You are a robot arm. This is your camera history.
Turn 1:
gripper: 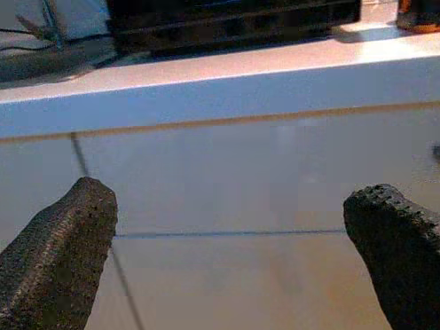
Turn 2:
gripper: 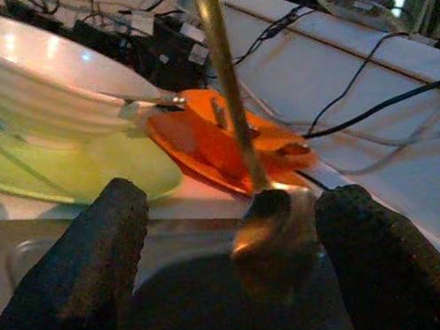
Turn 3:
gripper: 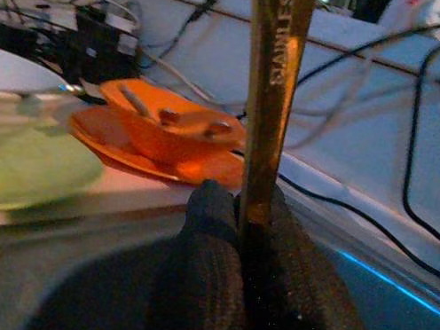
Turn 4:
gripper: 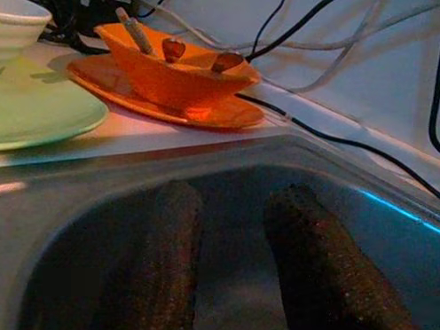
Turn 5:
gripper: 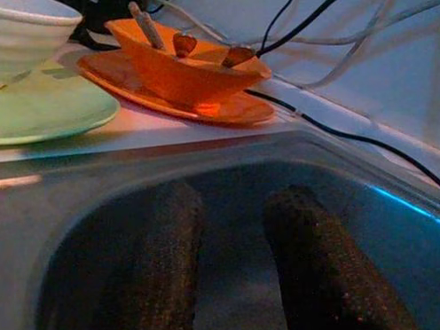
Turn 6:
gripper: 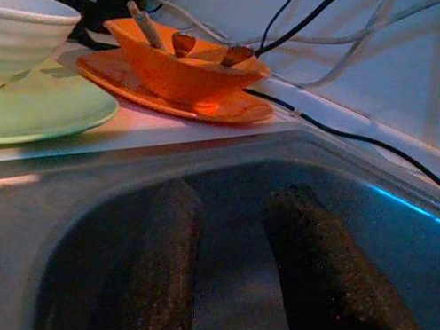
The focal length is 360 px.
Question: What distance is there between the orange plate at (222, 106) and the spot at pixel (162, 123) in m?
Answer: approx. 0.088 m

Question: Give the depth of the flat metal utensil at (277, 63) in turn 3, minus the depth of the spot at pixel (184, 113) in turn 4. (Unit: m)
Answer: -0.314 m

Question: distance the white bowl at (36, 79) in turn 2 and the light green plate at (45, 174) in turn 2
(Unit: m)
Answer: approx. 0.066 m

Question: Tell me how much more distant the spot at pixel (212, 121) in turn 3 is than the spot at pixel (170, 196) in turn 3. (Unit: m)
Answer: approx. 0.136 m

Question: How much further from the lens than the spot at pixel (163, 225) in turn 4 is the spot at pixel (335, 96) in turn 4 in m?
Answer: approx. 0.404 m

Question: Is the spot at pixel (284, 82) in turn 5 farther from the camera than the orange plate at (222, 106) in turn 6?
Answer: yes

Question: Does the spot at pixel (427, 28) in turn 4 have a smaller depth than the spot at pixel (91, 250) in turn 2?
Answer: no

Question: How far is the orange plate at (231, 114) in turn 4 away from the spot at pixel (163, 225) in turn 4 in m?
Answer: approx. 0.336 m

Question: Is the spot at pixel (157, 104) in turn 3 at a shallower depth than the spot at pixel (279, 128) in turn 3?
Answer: no

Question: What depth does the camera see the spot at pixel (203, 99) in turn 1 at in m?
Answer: approx. 0.313 m

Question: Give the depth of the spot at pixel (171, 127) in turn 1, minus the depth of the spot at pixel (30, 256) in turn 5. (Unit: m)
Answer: 0.192 m

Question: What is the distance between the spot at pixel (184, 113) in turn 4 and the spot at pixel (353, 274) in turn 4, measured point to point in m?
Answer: approx. 0.323 m

